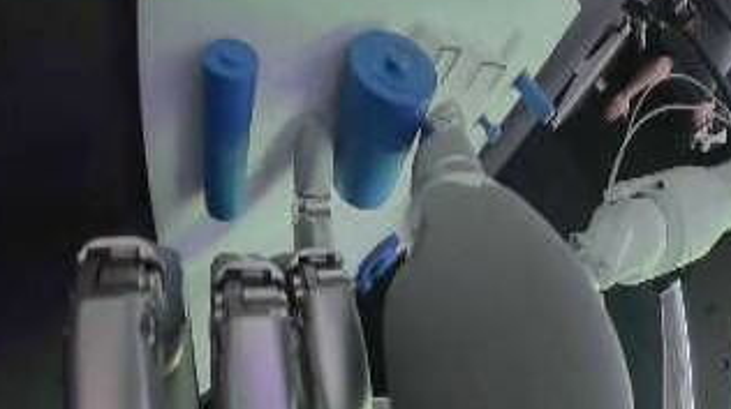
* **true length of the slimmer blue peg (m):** 0.05
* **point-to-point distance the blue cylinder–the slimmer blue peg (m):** 0.05
